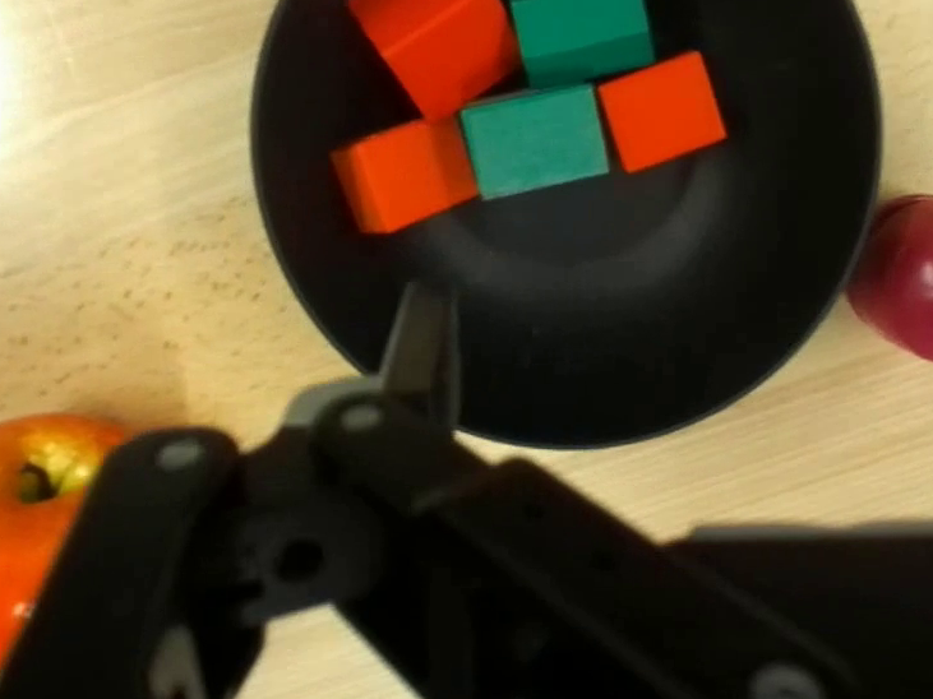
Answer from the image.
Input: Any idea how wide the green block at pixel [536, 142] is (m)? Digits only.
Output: 0.028
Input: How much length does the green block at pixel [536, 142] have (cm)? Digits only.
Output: 3.9
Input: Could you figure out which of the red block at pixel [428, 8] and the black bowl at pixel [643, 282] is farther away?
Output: black bowl
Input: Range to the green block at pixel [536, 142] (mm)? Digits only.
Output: 274
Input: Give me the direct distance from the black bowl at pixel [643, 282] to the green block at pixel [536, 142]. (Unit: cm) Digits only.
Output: 7.6
